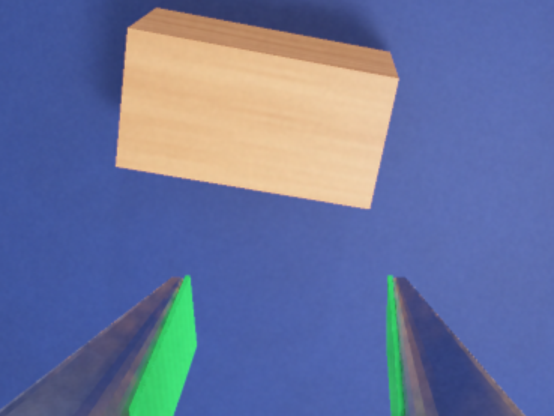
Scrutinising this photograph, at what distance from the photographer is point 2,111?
0.26 m

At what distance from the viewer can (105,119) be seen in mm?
255

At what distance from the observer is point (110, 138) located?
0.846 ft

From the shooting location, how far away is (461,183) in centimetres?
25.5

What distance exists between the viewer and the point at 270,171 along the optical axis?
8.69 inches

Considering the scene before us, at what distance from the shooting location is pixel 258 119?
214mm

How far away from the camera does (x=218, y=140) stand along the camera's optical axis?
0.22m

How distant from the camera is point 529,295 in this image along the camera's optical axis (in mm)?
273

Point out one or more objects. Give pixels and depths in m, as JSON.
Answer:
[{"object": "block", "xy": [254, 107], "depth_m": 0.212}]

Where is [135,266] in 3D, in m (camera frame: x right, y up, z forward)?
(-0.052, -0.021, 0.279)
